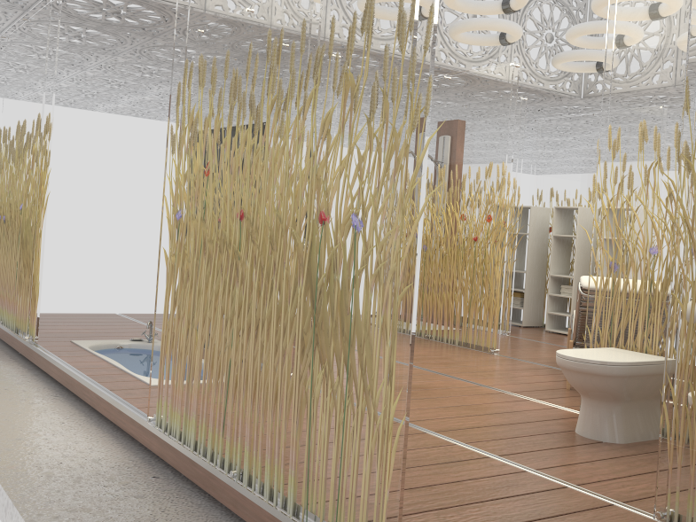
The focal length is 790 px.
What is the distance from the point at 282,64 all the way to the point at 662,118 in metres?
2.51

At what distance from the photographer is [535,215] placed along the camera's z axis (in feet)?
31.5

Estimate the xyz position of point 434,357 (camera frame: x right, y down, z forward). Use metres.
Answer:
(0.72, 0.80, 6.62)

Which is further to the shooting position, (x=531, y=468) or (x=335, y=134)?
(x=531, y=468)

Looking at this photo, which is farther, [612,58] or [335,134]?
[612,58]

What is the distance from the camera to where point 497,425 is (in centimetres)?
431

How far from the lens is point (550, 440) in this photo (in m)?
4.07

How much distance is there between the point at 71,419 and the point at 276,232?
2232 millimetres

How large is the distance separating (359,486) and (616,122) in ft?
10.2

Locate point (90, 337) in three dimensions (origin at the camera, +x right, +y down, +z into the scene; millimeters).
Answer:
(-2070, 614, 6276)

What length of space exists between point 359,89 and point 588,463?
2207 millimetres

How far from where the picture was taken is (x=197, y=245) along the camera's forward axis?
11.0 feet

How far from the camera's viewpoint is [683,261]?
2.89 metres

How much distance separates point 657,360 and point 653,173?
3.39 ft

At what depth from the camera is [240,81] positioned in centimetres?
308

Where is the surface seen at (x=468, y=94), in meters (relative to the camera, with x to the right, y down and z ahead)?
(1.14, -1.58, 7.43)

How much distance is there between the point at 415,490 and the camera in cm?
308

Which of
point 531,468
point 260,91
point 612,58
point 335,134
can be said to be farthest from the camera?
point 612,58

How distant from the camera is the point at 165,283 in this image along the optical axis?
3624 millimetres

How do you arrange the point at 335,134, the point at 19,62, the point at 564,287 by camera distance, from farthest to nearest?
the point at 564,287
the point at 19,62
the point at 335,134

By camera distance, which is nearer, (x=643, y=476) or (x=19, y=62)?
(x=643, y=476)

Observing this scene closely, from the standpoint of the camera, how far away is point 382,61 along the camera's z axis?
7.64ft

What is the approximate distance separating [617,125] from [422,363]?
8.13 ft
